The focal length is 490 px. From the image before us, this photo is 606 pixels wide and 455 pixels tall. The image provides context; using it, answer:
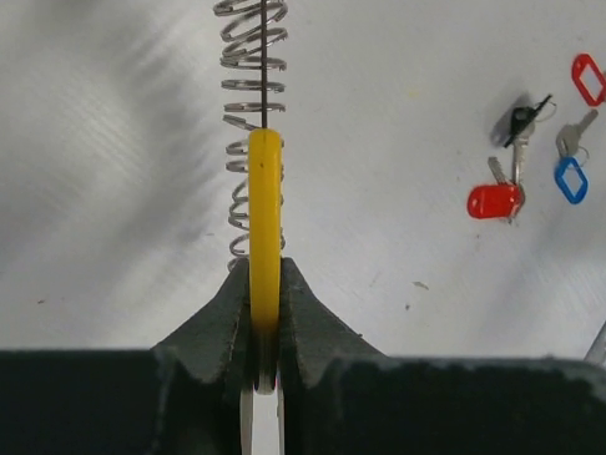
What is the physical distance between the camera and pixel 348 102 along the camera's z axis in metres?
0.25

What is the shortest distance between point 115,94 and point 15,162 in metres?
0.05

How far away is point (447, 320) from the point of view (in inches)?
13.28

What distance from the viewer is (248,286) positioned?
113mm

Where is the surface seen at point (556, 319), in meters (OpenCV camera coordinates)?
(0.209, 0.076, 0.419)

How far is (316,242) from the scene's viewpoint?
0.26m

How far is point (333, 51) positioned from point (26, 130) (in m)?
0.14

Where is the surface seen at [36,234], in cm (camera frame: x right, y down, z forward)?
(-10.4, 0.3, 18.3)

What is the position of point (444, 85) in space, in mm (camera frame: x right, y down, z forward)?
(83, -84, 289)

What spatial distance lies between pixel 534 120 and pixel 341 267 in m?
0.18

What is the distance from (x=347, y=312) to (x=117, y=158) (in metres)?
0.15

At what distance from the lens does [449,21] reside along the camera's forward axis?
0.919 feet

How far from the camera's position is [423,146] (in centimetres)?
29.0

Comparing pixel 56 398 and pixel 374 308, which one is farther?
pixel 374 308

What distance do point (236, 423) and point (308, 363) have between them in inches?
0.61

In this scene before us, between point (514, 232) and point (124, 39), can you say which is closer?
point (124, 39)

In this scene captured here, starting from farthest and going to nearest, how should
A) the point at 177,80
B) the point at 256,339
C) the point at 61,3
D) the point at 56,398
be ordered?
1. the point at 177,80
2. the point at 61,3
3. the point at 256,339
4. the point at 56,398

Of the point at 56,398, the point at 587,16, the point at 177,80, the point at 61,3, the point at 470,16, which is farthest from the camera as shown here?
the point at 587,16

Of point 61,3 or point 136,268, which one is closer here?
point 61,3

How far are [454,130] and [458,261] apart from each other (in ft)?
0.28

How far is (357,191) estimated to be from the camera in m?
0.27

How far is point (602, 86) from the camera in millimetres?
383

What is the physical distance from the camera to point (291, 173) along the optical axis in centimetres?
24.2
